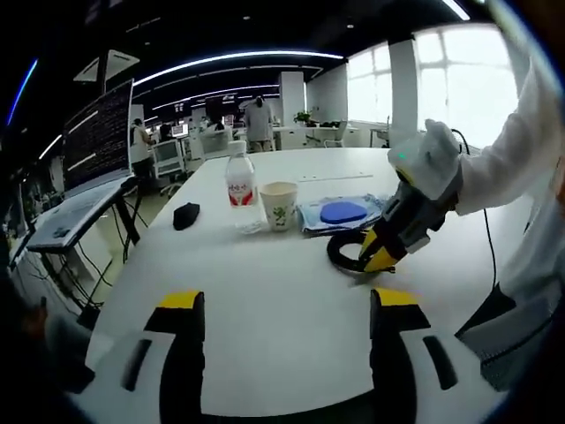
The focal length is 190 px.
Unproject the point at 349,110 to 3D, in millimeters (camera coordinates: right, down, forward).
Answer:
(1584, -2597, 4162)

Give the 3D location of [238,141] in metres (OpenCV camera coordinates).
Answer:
(-0.083, -0.116, 0.290)

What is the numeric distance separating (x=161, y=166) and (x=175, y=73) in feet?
10.581

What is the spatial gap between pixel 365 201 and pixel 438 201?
288mm

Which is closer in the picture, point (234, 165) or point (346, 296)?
point (346, 296)

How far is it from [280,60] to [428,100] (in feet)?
13.517

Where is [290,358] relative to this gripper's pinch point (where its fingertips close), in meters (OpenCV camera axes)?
(0.005, 0.105, 0.028)

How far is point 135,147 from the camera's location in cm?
212.8

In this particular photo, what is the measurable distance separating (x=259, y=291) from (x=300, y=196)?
0.318 m

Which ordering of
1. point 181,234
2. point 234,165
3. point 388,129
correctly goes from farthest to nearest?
point 388,129, point 181,234, point 234,165

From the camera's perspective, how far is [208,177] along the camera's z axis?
2.355 ft

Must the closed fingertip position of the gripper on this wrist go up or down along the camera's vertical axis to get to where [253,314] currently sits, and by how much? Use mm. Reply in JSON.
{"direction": "down", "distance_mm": 79}

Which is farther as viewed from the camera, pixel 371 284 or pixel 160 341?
pixel 371 284

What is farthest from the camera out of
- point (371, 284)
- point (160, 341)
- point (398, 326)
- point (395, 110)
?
point (395, 110)

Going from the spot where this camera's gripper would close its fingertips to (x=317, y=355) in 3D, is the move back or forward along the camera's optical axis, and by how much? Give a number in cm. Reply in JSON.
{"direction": "forward", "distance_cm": 2.9}

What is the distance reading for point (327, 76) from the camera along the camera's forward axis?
180.74 inches

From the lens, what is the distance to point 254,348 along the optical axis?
16.3cm

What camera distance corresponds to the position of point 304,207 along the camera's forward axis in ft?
1.329

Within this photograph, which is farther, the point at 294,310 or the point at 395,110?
the point at 395,110

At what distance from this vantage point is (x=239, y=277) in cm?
26.1

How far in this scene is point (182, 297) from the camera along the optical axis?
0.088 m

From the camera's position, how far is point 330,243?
31.1 centimetres

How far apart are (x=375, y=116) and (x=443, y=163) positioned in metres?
4.088

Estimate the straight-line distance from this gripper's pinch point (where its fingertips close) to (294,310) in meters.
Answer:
0.113

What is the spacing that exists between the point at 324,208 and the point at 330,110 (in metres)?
5.679

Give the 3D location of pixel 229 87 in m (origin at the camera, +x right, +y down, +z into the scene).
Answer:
(-1.829, -3.863, 4.726)

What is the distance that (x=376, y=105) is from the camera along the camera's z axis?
10.354ft
